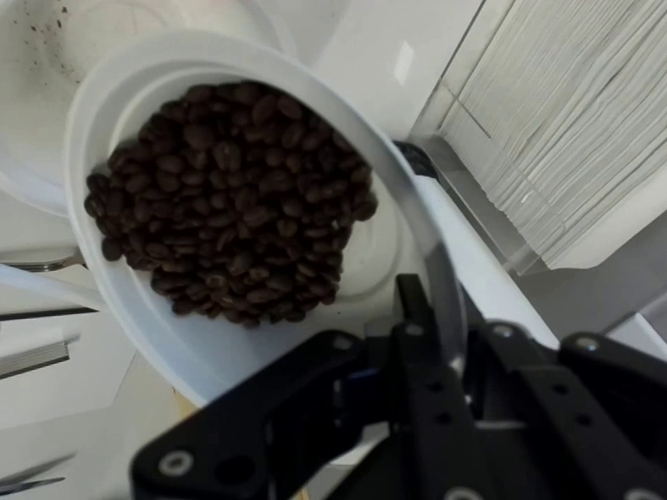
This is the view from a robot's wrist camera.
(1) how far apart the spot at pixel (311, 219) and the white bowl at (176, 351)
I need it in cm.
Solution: 8.2 cm.
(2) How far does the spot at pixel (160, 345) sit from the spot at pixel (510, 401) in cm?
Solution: 14.8 cm.
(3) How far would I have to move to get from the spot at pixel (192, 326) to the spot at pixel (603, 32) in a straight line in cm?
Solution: 28.7 cm.
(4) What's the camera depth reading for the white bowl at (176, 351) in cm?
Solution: 20.8 cm.
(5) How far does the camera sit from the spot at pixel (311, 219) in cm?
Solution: 17.9 cm.
